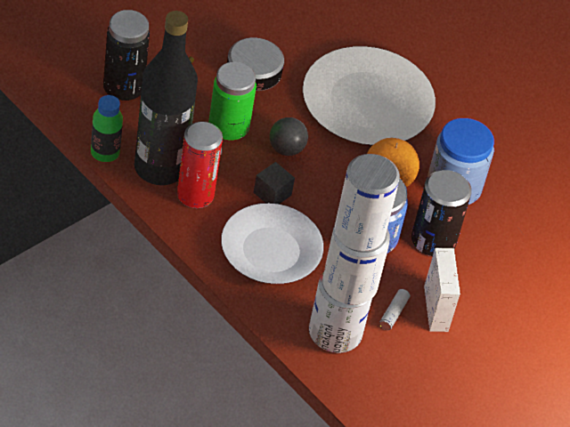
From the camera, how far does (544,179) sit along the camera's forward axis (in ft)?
10.037

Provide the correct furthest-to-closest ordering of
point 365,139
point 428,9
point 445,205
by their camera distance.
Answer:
point 428,9, point 365,139, point 445,205

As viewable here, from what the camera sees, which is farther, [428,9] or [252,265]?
[428,9]

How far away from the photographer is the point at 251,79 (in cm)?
296.2

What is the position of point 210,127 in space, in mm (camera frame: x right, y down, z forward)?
(-103, -119, 2864)

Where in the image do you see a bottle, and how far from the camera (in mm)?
[166, 106], 2833 mm

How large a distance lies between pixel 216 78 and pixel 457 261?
43.3 cm

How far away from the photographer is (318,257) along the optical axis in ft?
9.476

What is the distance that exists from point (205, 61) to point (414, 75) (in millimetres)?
320

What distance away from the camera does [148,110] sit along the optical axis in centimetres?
285.6

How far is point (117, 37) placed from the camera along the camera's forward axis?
9.708 ft

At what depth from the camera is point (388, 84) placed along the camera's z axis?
313.9 centimetres

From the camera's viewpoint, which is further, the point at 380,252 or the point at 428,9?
the point at 428,9

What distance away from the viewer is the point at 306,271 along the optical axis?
287.0 cm

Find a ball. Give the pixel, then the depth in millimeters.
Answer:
[289,136], 2985 millimeters

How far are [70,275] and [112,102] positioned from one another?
3.347ft

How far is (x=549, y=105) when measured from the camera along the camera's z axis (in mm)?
3158

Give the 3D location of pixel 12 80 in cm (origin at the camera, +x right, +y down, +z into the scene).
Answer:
(-40.4, -19.7, 305.7)

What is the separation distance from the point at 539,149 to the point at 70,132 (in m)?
0.700
